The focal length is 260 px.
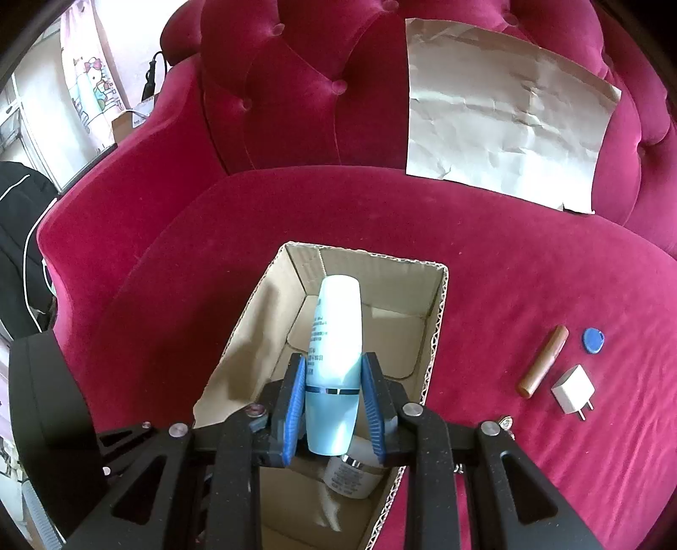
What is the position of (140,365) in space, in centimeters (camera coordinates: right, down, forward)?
(-22.7, 8.4, 23.4)

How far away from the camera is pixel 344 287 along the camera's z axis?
126mm

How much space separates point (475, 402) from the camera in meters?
0.165

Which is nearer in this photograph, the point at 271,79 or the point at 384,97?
the point at 384,97

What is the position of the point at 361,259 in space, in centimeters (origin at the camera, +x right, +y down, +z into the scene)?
(1.8, -2.3, 17.5)

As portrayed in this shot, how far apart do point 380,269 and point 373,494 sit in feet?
0.509

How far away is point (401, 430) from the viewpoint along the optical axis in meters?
0.072

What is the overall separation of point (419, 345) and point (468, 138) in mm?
291

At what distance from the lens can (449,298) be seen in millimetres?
218

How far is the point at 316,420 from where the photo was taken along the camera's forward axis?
0.109m

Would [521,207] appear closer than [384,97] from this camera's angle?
Yes

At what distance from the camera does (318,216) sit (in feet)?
1.034

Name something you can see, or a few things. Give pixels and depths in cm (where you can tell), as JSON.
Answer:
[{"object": "open cardboard box", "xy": [432, 337]}, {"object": "pale blue bottle", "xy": [336, 338], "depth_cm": 11.6}]

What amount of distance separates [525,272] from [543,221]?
0.106 metres

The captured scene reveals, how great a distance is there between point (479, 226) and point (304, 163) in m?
0.316

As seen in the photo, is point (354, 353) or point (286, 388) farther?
point (354, 353)

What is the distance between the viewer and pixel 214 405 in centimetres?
13.9

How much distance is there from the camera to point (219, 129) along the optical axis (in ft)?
1.368
